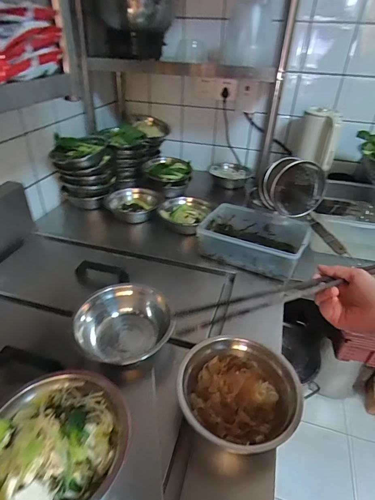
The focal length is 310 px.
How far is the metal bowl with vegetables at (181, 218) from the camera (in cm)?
100.2
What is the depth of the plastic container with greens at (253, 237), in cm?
87.7
